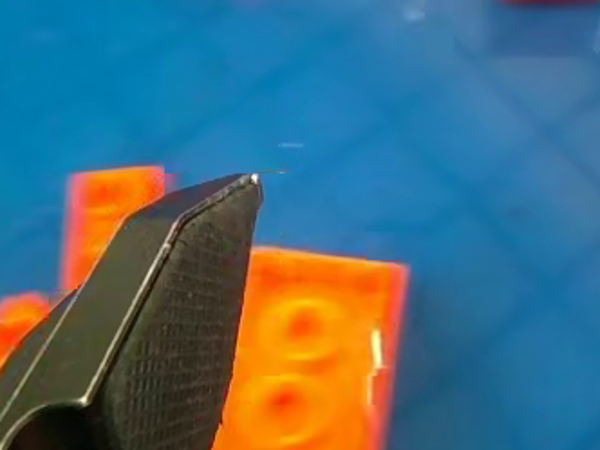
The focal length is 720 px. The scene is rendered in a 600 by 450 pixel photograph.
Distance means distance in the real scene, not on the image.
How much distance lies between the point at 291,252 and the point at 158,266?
81mm

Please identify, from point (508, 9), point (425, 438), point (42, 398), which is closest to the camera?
point (42, 398)

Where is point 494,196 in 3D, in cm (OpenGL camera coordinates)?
(4.3, 0.6, -15.6)

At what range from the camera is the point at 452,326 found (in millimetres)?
144

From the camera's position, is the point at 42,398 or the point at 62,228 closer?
the point at 42,398

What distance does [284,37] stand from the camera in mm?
179

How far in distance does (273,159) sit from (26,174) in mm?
58

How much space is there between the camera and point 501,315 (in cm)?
14.5

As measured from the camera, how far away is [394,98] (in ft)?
0.554

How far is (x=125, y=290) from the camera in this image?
0.071 m

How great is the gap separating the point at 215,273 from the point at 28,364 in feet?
0.084

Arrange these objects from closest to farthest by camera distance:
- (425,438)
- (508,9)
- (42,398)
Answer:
(42,398)
(425,438)
(508,9)

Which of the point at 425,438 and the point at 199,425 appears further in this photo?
the point at 425,438

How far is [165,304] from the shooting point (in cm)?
7.2

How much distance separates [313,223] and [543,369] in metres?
0.056

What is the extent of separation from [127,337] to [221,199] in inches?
1.10

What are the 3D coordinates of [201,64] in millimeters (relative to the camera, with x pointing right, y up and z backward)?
(-24, 40, -179)

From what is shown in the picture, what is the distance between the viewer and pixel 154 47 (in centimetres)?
18.3

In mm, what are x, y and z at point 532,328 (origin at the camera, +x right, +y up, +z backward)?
(47, -21, -144)

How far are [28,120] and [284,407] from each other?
9.8 centimetres

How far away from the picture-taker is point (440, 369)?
0.460 ft

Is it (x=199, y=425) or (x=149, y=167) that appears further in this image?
(x=149, y=167)

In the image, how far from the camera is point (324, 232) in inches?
6.14
